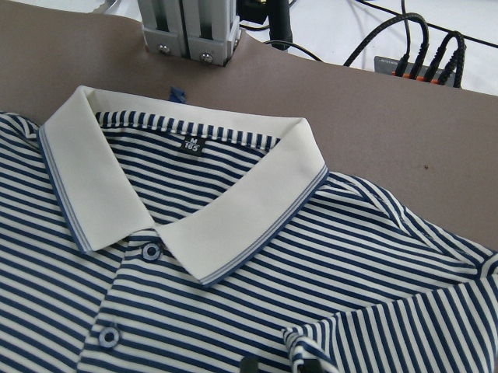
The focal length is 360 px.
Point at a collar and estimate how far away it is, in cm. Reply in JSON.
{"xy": [212, 241], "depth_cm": 21.7}
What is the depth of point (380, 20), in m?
0.460
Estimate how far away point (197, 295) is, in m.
0.207
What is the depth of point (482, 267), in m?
0.219
